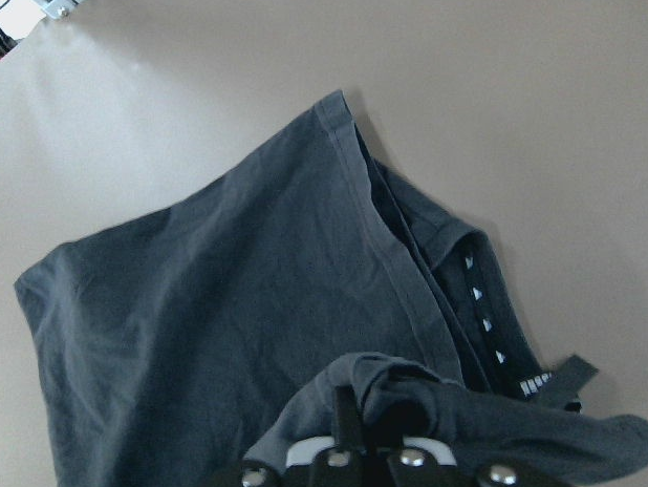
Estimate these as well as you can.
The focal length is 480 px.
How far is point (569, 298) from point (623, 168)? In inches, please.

~3.6 inches

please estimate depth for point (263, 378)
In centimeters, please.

33.2 centimeters.

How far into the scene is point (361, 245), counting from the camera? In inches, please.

It's 13.0 inches away.

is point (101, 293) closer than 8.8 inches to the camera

No

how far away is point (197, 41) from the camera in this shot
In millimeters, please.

About 456 millimeters from the camera.

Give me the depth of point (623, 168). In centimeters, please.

That's 30.1 centimeters.

